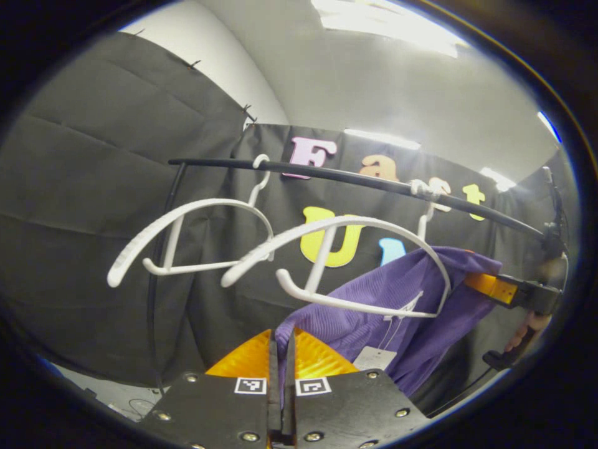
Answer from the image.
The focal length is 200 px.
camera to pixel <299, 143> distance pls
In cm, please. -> about 116.7 cm
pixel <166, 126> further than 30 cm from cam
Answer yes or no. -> yes
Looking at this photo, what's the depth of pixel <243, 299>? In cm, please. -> about 89.4 cm
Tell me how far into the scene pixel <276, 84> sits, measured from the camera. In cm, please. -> about 170.0 cm
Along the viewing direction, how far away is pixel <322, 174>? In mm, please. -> about 295 mm
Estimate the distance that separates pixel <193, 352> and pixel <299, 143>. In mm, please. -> about 1657 mm
